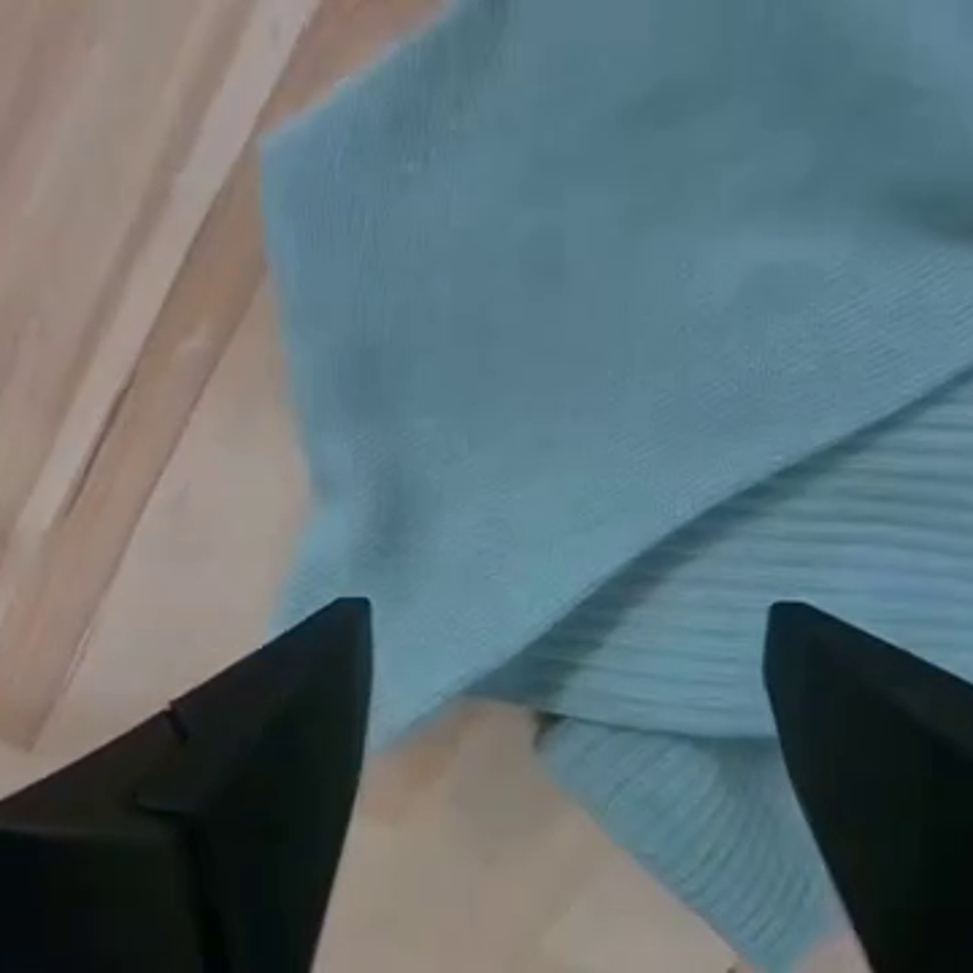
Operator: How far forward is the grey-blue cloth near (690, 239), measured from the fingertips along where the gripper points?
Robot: 0.051 meters.
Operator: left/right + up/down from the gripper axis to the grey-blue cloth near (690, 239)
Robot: Right: 0.023 meters and up: 0.046 meters.
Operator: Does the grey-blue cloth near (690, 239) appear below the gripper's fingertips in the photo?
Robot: No.
